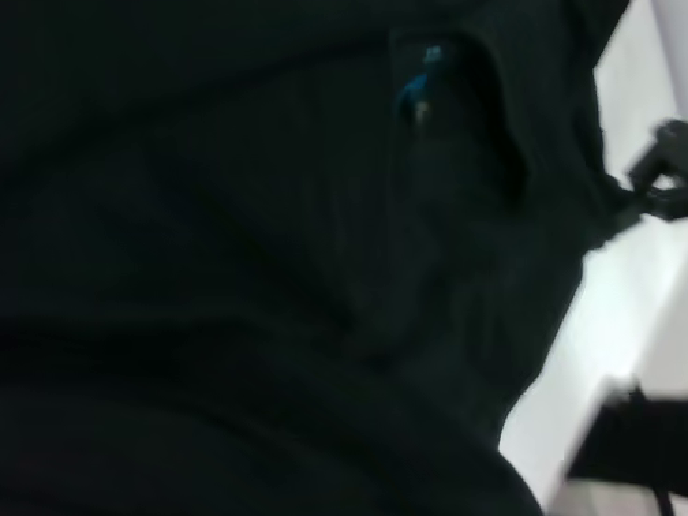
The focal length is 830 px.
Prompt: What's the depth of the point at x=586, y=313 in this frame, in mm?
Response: 473 millimeters

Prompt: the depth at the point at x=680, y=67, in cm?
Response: 81.3 centimeters

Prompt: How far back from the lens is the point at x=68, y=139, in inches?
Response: 7.6 inches

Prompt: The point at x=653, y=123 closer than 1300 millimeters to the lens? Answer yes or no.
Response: yes

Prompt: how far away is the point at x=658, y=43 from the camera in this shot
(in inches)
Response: 31.2 inches

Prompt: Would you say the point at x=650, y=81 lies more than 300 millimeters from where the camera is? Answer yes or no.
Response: yes

